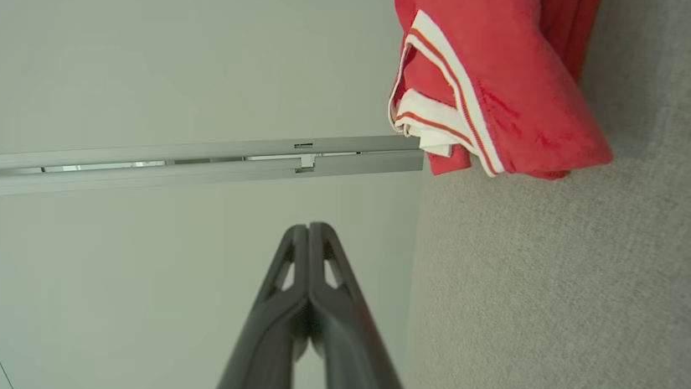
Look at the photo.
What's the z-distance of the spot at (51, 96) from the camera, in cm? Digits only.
41.6
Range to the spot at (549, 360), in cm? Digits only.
20.4
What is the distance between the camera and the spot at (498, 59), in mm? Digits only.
153
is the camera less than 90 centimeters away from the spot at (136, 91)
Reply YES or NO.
YES.
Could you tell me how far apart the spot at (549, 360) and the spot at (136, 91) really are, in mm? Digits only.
440
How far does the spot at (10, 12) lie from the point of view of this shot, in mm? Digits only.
379
